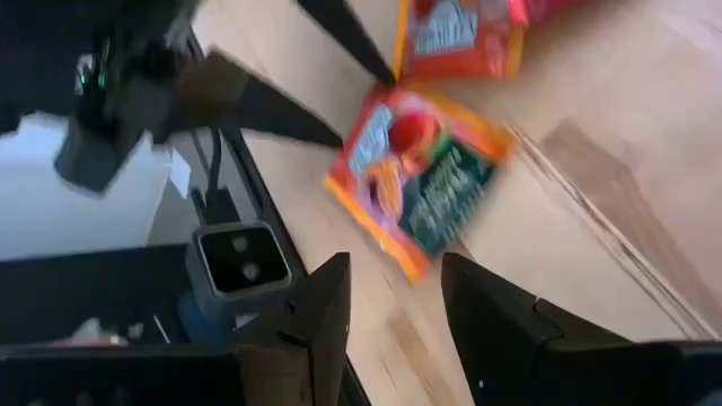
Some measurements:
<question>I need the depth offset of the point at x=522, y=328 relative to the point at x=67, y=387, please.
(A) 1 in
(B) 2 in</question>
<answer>(A) 1 in</answer>
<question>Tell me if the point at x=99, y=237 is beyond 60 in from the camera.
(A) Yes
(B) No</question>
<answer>(A) Yes</answer>
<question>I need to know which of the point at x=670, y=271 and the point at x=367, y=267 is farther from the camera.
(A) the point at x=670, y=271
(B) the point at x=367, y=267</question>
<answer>(B) the point at x=367, y=267</answer>
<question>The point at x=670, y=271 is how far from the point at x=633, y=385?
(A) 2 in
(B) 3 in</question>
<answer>(B) 3 in</answer>
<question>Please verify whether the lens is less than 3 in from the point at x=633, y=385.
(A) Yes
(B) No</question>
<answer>(A) Yes</answer>
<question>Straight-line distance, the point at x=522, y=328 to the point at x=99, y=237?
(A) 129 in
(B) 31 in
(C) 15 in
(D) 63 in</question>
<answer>(A) 129 in</answer>
